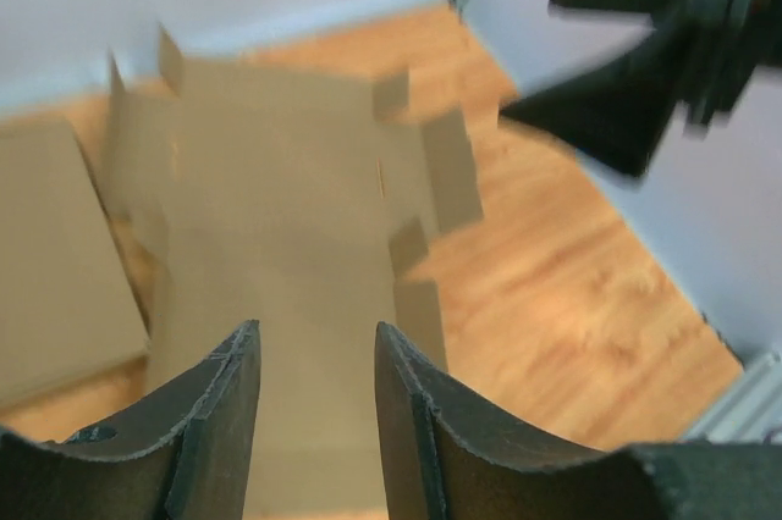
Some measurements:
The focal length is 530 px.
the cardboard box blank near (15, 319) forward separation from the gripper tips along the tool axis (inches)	6.5
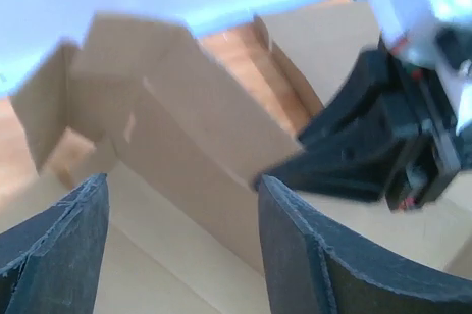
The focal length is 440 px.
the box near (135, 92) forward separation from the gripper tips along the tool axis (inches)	5.8
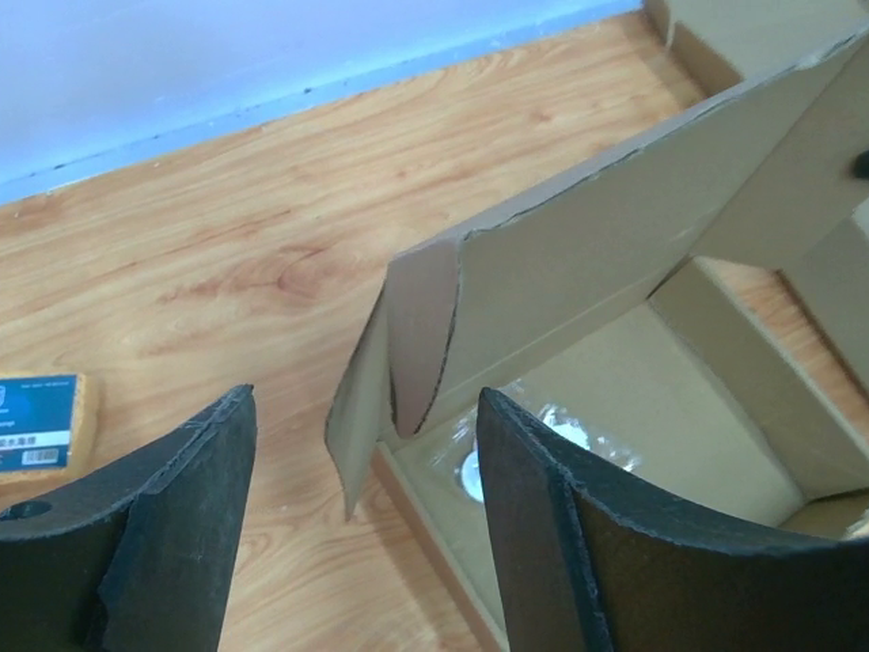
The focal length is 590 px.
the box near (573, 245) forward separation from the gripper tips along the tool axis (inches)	4.1
